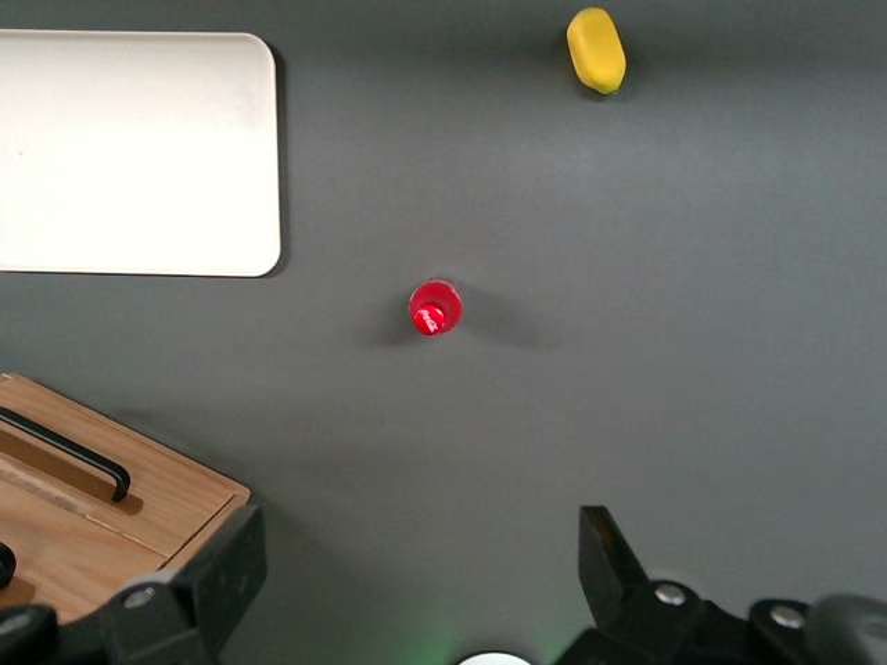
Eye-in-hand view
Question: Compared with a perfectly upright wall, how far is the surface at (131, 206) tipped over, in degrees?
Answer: about 89°

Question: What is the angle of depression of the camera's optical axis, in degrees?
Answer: about 80°

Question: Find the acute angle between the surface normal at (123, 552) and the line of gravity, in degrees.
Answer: about 88°

